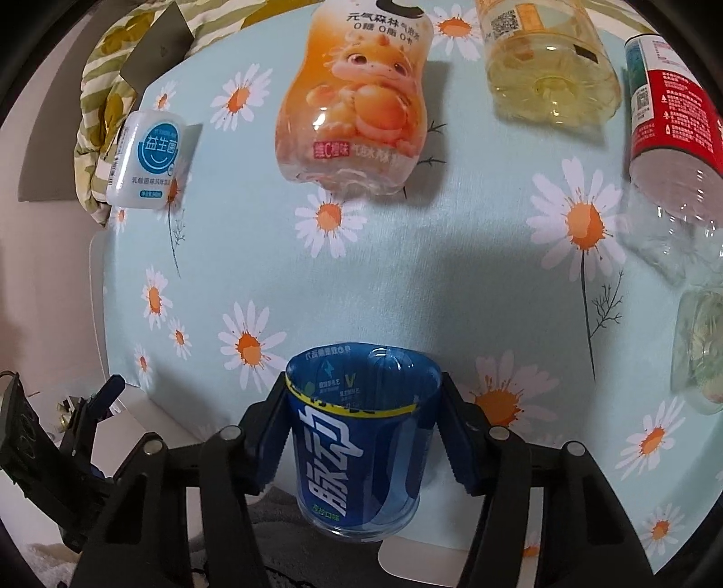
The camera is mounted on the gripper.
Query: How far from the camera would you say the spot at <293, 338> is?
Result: 6.3 inches
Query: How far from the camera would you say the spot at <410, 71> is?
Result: 2.9 inches
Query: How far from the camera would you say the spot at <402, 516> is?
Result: 4.0 inches
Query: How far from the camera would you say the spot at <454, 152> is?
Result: 4.4 inches
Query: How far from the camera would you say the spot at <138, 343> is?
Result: 9.6 inches
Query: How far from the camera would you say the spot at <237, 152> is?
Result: 6.0 inches
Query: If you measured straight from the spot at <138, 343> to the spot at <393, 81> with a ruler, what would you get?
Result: 13.5 inches
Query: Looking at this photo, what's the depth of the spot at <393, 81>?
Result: 2.7 inches
